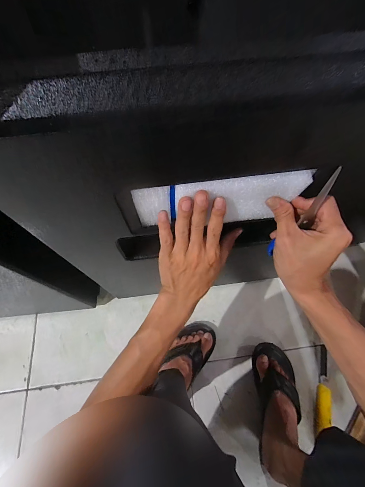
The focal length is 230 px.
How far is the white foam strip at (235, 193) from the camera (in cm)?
26.9
